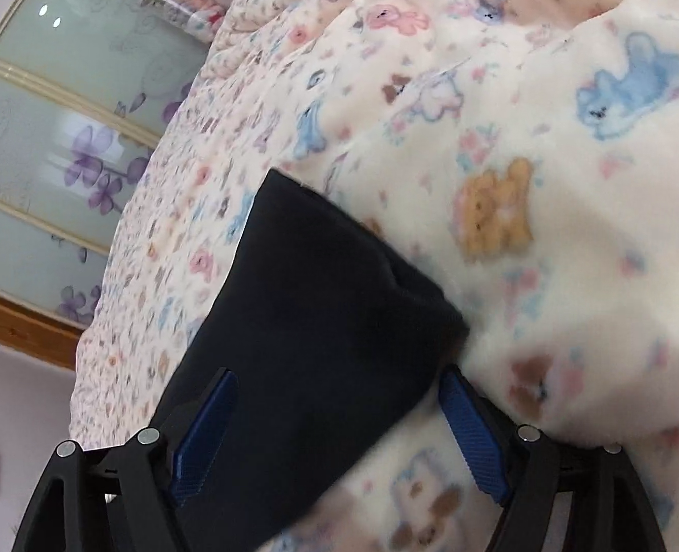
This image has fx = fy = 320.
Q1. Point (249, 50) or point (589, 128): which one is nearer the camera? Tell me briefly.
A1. Depth-wise, of point (249, 50) and point (589, 128), the nearer is point (589, 128).

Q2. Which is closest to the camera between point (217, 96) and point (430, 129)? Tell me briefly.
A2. Of point (217, 96) and point (430, 129), the lower depth value goes to point (430, 129).

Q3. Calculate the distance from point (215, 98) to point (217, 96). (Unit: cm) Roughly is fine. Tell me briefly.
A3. Taking depth into account, point (215, 98) and point (217, 96) are 2 cm apart.

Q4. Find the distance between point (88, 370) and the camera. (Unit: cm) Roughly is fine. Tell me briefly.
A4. In this image, the depth of point (88, 370) is roughly 82 cm.

